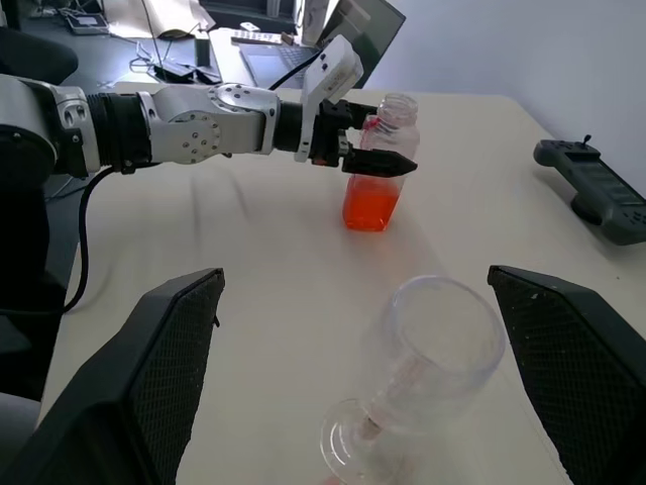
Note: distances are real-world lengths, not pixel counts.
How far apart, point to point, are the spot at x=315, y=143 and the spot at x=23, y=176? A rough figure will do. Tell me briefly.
Somewhere around 25 centimetres.
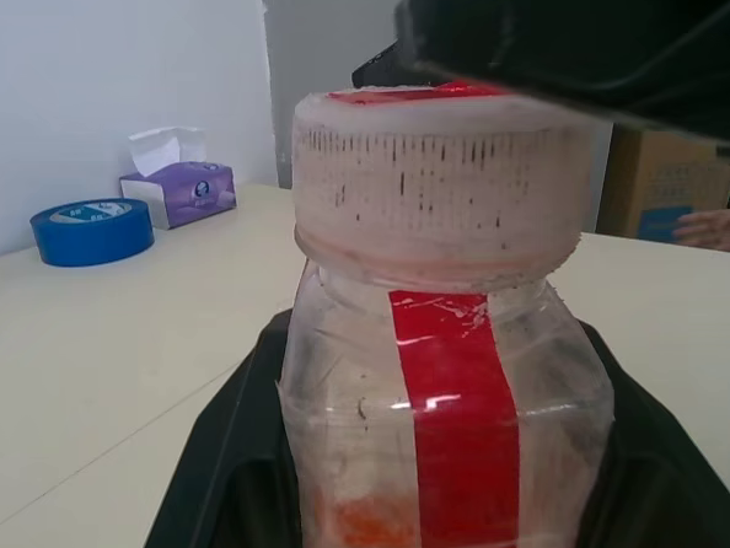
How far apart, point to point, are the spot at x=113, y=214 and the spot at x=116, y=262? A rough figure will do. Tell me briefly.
Somewhere around 8 centimetres.
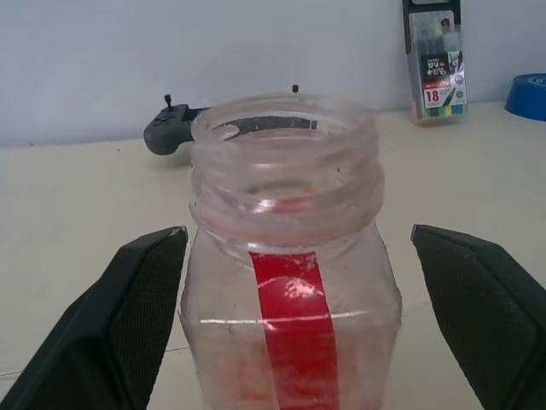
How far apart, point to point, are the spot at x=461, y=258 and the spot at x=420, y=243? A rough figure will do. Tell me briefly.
Somewhere around 2 centimetres.
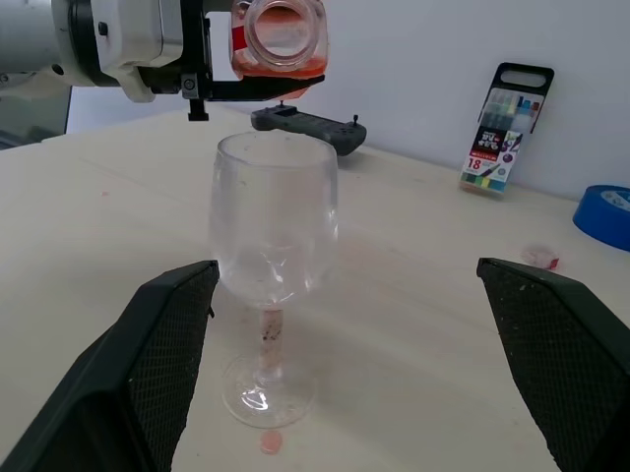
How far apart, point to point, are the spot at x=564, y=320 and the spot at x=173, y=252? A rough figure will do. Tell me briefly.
Somewhere around 37 centimetres.
